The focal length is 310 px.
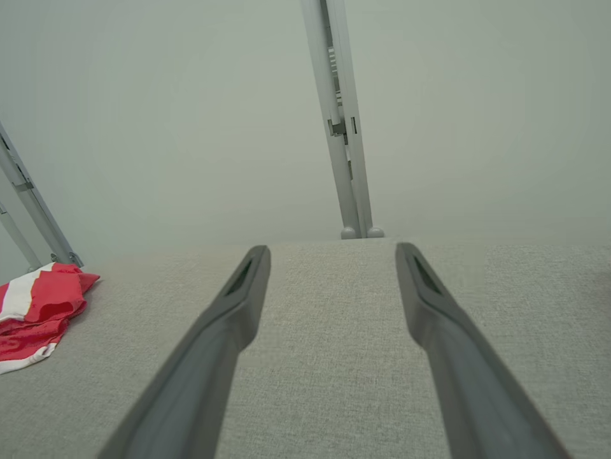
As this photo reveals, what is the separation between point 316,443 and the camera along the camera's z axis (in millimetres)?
209

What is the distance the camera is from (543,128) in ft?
1.899

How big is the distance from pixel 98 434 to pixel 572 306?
0.415 m

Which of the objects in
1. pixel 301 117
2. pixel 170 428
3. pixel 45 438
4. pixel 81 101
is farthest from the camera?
pixel 81 101

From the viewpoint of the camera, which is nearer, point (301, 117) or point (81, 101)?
point (301, 117)

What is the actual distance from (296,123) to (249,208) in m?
0.266

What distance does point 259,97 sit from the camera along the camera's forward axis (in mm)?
719

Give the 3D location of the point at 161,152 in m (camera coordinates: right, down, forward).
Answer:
(-0.385, -0.208, 0.856)

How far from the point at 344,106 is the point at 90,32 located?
2.114 feet

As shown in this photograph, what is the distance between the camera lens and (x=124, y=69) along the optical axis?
2.546ft

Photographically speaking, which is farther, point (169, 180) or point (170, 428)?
point (169, 180)

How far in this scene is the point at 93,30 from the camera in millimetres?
751

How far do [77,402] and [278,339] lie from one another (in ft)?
0.632

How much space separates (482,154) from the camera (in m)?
0.630

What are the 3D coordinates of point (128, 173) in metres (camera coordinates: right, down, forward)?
(-0.509, -0.160, 0.921)

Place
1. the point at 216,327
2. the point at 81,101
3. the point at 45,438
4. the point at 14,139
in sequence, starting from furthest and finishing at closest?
1. the point at 14,139
2. the point at 81,101
3. the point at 45,438
4. the point at 216,327

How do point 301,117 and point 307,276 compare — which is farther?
point 301,117

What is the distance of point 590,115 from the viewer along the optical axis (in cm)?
54.5

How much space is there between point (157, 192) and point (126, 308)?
580 mm

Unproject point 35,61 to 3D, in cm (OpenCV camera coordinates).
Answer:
(-72.0, -44.8, 83.3)

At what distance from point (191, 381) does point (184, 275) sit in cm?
43.4

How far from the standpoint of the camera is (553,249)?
0.342m

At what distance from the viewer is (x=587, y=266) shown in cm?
30.1
